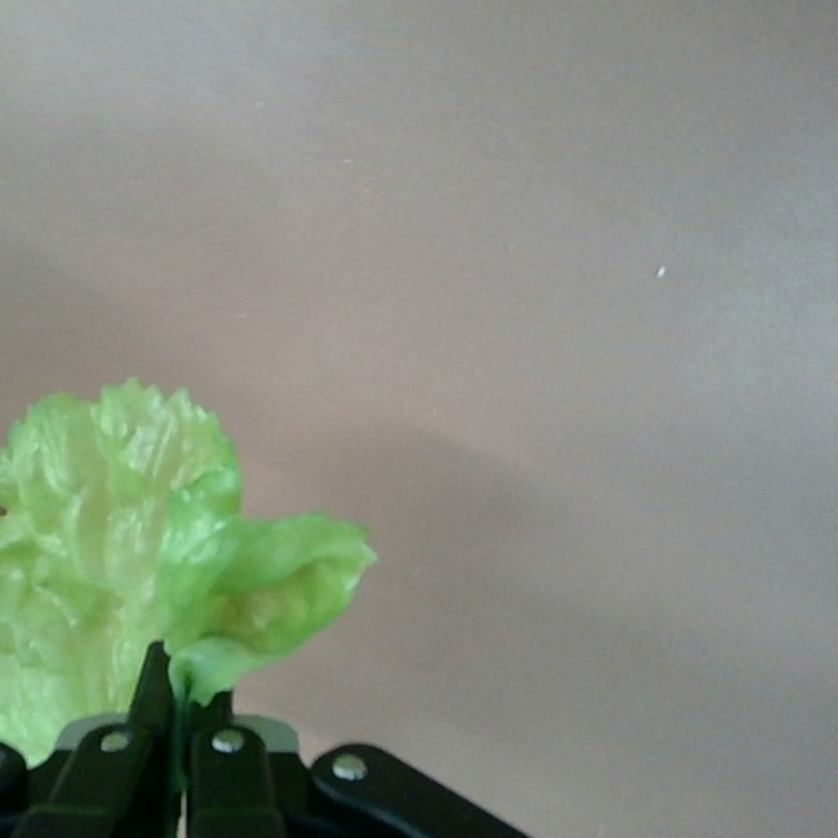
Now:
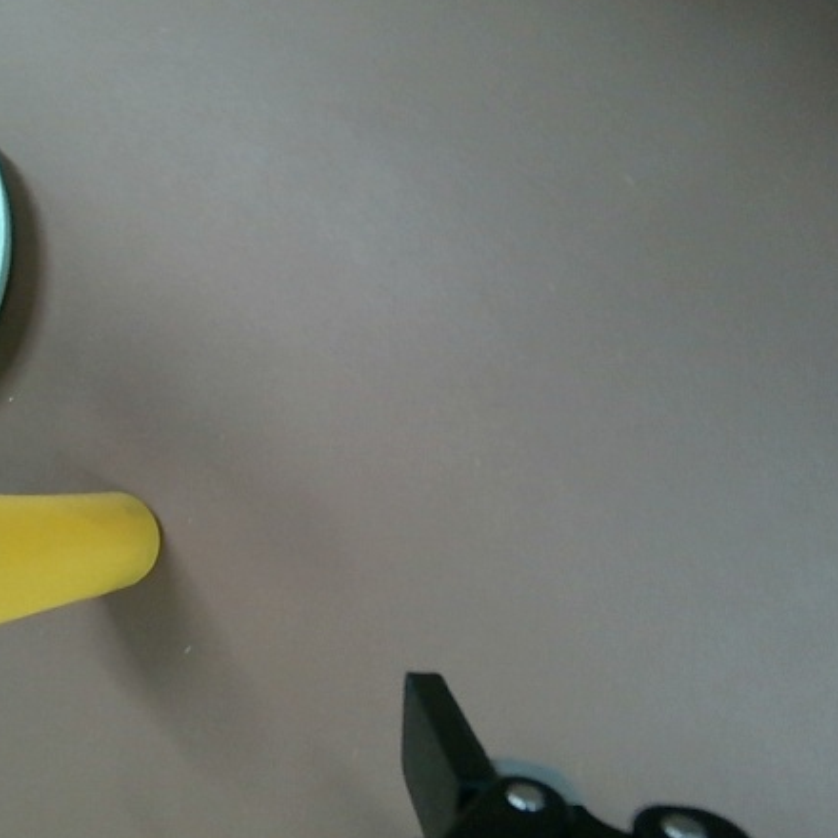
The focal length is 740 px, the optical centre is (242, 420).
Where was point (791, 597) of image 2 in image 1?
[571, 361]
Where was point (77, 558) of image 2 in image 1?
out of view
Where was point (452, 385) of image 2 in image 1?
[197, 240]
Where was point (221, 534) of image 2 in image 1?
hidden
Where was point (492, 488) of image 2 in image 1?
[267, 336]
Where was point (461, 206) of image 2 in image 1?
[145, 32]
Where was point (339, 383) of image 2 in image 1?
[90, 272]
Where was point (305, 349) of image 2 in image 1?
[45, 245]
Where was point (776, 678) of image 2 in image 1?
[572, 443]
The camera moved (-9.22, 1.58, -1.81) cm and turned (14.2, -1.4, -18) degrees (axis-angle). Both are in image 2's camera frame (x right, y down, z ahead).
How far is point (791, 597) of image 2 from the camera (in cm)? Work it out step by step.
Match in image 1: (571, 361)
Lens distortion: small
Without the rotation = (571, 361) rotated by (-14.2, 1.4, 18) degrees = (575, 656)
Shift in x = 575 - 791 = -216 px
Pixels from centre = 575 - 242 = 333 px
Depth = (focal length · move right - pixels from centre · move ahead) / shift = (740 · (-9.22) - 333 · (-1.81)) / (-216) = (-6822.8 - (-602.73)) / (-216) = -6220.07 / (-216) = 28.8 cm
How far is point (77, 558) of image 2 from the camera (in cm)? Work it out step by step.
Match in image 1: out of view, so can't triangulate
Depth ≈ 29.1 cm
